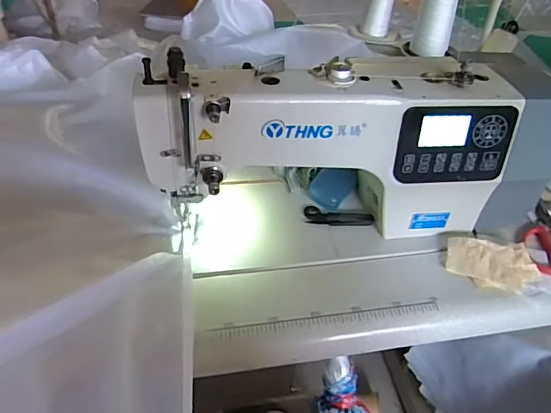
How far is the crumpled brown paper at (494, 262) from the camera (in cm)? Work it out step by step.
Endpoints: (444, 262), (545, 275)
True span ≈ 13.7 cm
Apparent span = √((545 − 444)² + (275 − 262)²) = 102 px
Focal length ≈ 470 px
Depth = focal length × true span ÷ apparent span = 470 × 13.7 ÷ 102 = 63.1 cm
